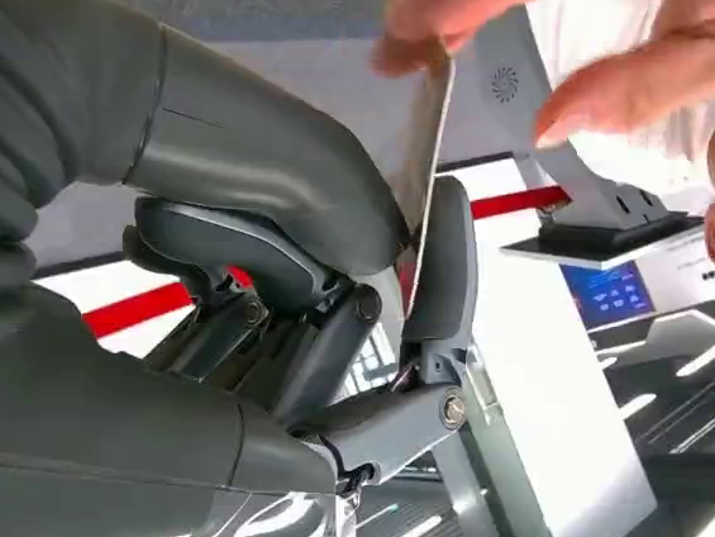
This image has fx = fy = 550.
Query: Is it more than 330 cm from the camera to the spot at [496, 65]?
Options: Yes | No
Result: No
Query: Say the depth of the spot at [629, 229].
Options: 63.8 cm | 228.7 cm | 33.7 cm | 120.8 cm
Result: 120.8 cm
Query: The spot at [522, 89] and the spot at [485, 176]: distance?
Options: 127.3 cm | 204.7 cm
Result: 204.7 cm
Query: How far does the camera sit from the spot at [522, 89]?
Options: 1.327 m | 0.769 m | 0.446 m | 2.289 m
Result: 1.327 m
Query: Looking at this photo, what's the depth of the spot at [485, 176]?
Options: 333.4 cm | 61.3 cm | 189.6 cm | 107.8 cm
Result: 333.4 cm
